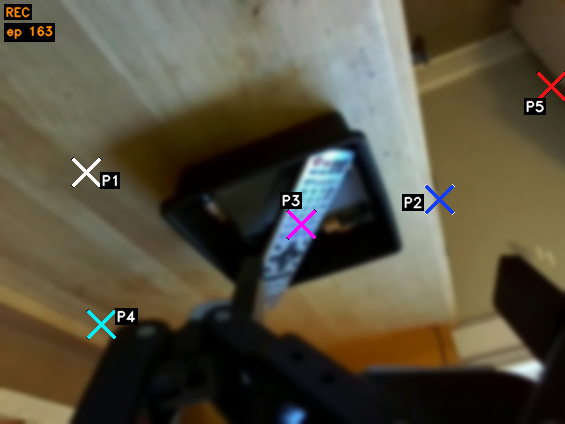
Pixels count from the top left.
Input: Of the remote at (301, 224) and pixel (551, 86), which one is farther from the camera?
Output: Pixel (551, 86).
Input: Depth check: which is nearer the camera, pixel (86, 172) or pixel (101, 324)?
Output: Pixel (86, 172).
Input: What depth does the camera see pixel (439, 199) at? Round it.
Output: 93 cm.
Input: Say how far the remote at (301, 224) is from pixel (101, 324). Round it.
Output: 33 cm.
